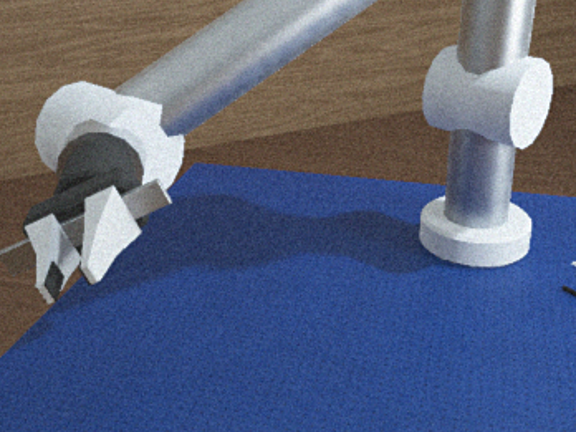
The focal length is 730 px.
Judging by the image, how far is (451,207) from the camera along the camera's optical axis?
0.802 m

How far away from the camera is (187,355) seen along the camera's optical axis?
0.659 m

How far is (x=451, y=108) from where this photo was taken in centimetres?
74.3

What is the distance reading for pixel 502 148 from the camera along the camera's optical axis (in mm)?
753

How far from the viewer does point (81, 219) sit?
48.8cm

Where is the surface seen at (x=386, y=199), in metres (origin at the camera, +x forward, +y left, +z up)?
(0.943, -0.125, 0.022)

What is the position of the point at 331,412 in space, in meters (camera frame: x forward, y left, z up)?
(0.592, -0.034, -0.155)

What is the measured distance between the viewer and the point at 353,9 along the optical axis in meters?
0.641

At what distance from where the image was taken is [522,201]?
932 millimetres

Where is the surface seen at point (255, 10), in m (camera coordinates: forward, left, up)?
(0.620, 0.028, 0.176)

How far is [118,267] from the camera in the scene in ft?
2.618

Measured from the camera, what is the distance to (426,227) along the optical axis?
0.811 meters
